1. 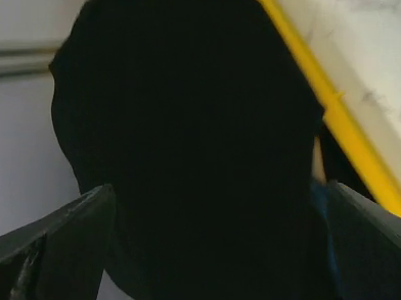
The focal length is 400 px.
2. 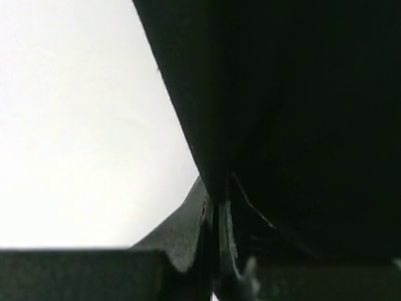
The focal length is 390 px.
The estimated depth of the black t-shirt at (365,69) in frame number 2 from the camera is 17.7 cm.
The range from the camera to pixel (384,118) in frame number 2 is 18.3 cm.
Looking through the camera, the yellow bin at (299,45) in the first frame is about 28.9 cm away.
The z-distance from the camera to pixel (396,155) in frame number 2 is 18.8 cm.
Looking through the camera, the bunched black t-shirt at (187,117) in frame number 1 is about 26.0 cm away.
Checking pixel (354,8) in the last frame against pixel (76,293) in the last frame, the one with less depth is pixel (76,293) in the last frame.
